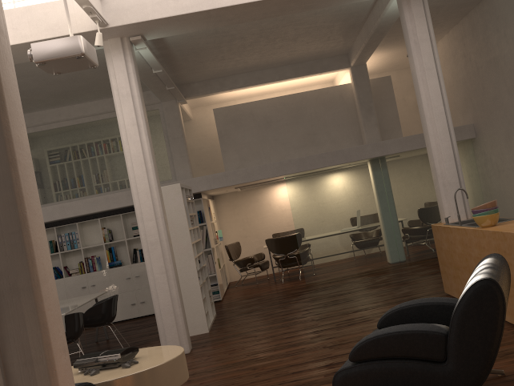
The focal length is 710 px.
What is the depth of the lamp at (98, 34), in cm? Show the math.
Edges: (96, 21), (96, 47)
True size ≈ 35.3 cm
Size in the image = 47 − 21 = 26 px
Distance from the camera = focal length × true size / size in the image = 710 × 35.3 / 26 = 964.0 cm
